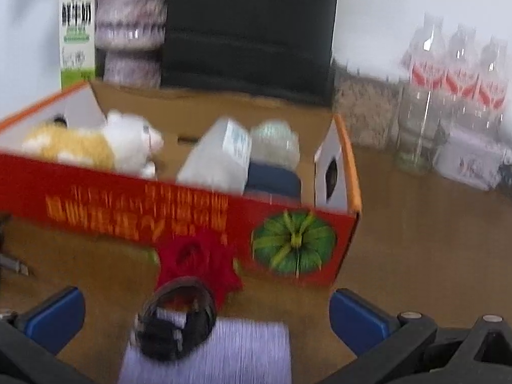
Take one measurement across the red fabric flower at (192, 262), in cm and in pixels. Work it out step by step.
True span ≈ 5.8 cm
Endpoints: (157, 250), (239, 278)
Span in pixels = √((239 − 157)² + (278 − 250)²) = 87 px
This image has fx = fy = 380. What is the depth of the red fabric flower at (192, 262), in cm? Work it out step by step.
Depth = focal length × true span / span in pixels = 380 × 5.8 / 87 = 25.3 cm
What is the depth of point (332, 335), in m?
0.236
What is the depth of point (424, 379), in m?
0.057
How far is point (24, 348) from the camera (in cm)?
7.0
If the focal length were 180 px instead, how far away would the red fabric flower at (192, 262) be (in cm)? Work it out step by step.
Depth = focal length × true span / span in pixels = 180 × 5.8 / 87 = 12.0 cm
